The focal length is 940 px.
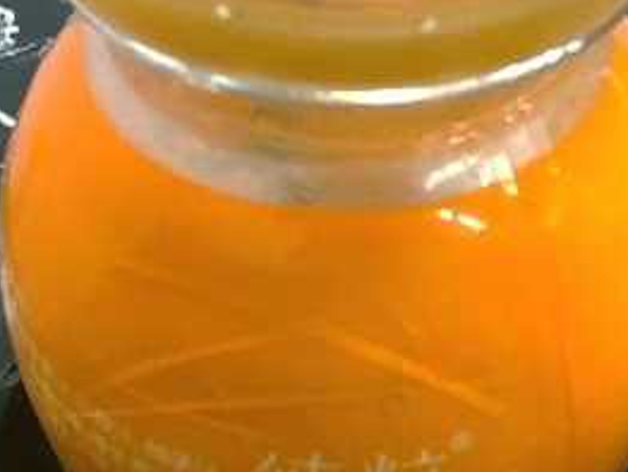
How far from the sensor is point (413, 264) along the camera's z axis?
6.5cm

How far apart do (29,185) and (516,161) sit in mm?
39

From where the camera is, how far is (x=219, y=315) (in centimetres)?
6.7

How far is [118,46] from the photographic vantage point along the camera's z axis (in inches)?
2.53

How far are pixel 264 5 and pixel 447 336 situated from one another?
2.8 centimetres

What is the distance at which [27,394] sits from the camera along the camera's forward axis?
0.090 metres

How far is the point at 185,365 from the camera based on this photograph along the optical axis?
0.069 metres

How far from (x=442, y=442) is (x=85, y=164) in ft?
0.111

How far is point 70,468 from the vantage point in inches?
3.53

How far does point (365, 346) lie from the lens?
6.6 cm

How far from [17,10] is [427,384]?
29.33 inches

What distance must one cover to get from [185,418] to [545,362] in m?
0.027

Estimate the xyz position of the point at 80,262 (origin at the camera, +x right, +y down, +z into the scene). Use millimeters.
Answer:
(-17, 2, 72)

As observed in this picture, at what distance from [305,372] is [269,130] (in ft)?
0.058

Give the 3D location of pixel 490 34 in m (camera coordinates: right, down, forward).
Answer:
(0.011, -0.012, 0.055)

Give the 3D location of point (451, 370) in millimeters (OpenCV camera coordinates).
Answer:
(10, 10, 68)

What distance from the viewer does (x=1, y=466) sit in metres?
0.088

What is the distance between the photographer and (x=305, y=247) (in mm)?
65
